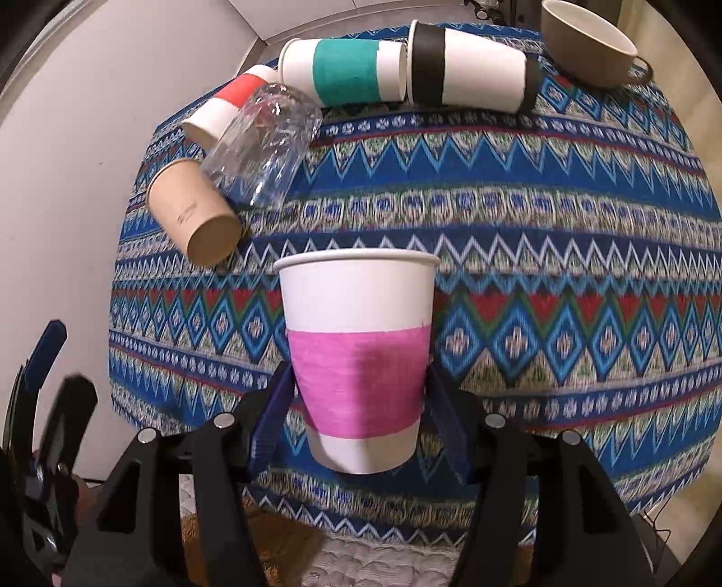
[request] how about pixel column 551, row 343, is it farther than 5.5 cm from the camera
[reply] yes
[request] What's the depth of pixel column 257, row 375 in this frame, in cm? Leave out the unit.
[reply] 19.8
[request] Tell me the distance between pixel column 243, row 294 and pixel column 437, row 319. (in cm) Leave out the unit.
[reply] 14.8
[request] distance from pixel column 551, row 343 to pixel column 230, row 170, in cm? Leave out the unit.
[reply] 23.8
